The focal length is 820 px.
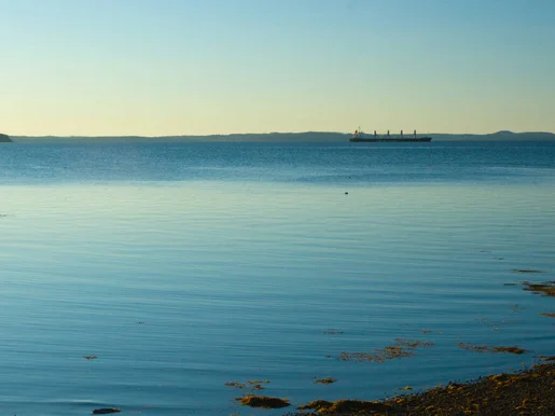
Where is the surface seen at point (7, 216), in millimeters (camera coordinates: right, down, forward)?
(-11191, 334, 33894)

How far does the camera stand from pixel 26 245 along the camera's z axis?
80.2 feet

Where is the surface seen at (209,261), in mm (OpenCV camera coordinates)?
(-1753, 1377, 21214)

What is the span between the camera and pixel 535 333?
13554 mm

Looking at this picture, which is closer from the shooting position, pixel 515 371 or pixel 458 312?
pixel 515 371

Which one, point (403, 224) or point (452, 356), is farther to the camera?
point (403, 224)

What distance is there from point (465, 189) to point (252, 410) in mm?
44801

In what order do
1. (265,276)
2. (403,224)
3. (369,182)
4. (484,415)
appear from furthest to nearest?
1. (369,182)
2. (403,224)
3. (265,276)
4. (484,415)

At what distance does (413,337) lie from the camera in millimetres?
13184

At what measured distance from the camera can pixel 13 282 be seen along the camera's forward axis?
18.2 meters

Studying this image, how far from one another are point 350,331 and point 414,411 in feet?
14.3

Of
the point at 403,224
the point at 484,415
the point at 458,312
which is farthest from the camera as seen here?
the point at 403,224

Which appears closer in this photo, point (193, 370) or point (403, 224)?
point (193, 370)

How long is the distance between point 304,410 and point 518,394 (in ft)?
8.37

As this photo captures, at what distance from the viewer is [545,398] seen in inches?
377

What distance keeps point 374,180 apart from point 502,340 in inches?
2050

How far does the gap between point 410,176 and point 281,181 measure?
14.5 metres

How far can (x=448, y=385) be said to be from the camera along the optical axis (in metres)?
10.6

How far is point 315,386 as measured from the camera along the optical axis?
10679mm

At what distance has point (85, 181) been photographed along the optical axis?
207 feet

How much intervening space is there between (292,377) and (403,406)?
1986mm

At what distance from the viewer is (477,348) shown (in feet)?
41.2

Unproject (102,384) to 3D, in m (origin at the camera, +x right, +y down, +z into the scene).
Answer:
(-2.29, 2.31, 10.77)
